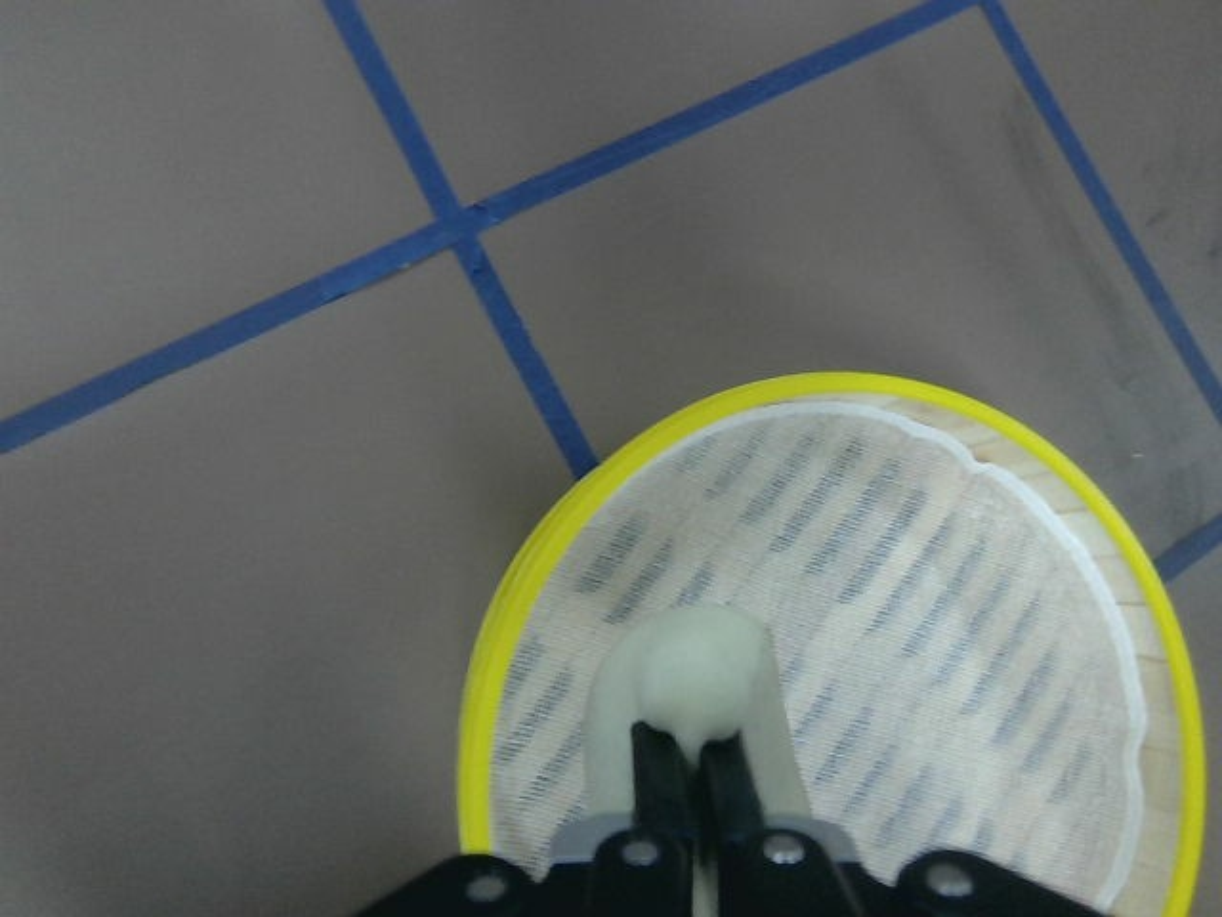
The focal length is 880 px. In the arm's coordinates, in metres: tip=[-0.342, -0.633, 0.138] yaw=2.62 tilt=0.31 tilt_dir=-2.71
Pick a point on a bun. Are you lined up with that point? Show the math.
Bun: pixel (692, 673)
Going straight down, the gripper lands at: (591, 704)
Error right in the image ~ -0.003 m
Error up in the image ~ 0.020 m
Image right, in the arm's axes = (cos(yaw), sin(yaw)) = (cos(2.62), sin(2.62)) = (-0.867, 0.498)
Image up, in the arm's axes = (-sin(yaw), cos(yaw)) = (-0.498, -0.867)
Move = error right * image right + error up * image up = -0.003 * (-0.867, 0.498) + 0.020 * (-0.498, -0.867) = (-0.007, -0.019) m
Goal = tip + move = (-0.342, -0.633) + (-0.007, -0.019) = (-0.349, -0.652) m
Length of the move = sqrt((-0.007)**2 + (-0.019)**2) = 0.02025 m
Lined up (within 0.02 m)? 0.02025 >= 0.02, so no
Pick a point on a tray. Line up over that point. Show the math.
Tray: pixel (512, 593)
Going straight down, the gripper lands at: (591, 704)
Error right in the image ~ -0.027 m
Error up in the image ~ 0.033 m
Image right, in the arm's axes = (cos(yaw), sin(yaw)) = (cos(2.62), sin(2.62)) = (-0.867, 0.498)
Image up, in the arm's axes = (-sin(yaw), cos(yaw)) = (-0.498, -0.867)
Move = error right * image right + error up * image up = -0.027 * (-0.867, 0.498) + 0.033 * (-0.498, -0.867) = (0.007, -0.042) m
Goal = tip + move = (-0.342, -0.633) + (0.007, -0.042) = (-0.335, -0.675) m
Length of the move = sqrt(0.007**2 + (-0.042)**2) = 0.043 m
Lined up to begin with (within 0.02 m)? 0.043 >= 0.02, so no
